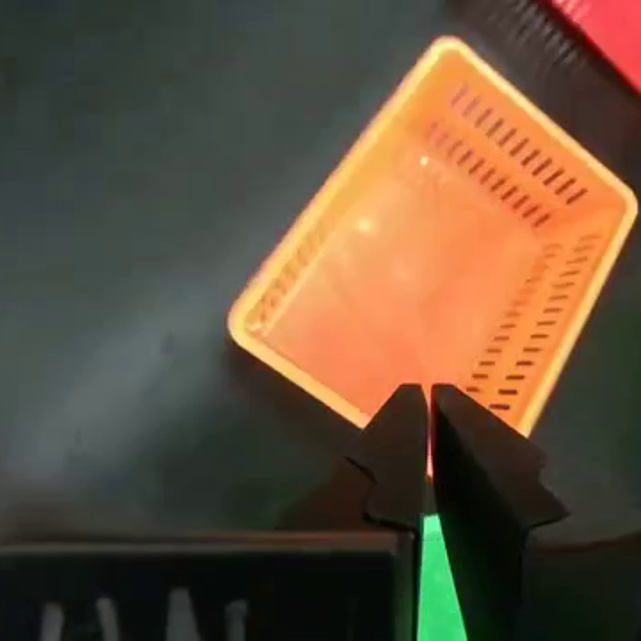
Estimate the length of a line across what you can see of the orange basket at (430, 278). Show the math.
Physical span ≈ 14.0 cm
Edge pixels: (344, 415), (561, 131)
Span in the image = sqrt((561 - 344)^2 + (415 - 131)^2) = 357 px
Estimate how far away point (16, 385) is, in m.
0.210
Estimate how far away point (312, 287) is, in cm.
25.2
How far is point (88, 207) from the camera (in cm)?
22.5
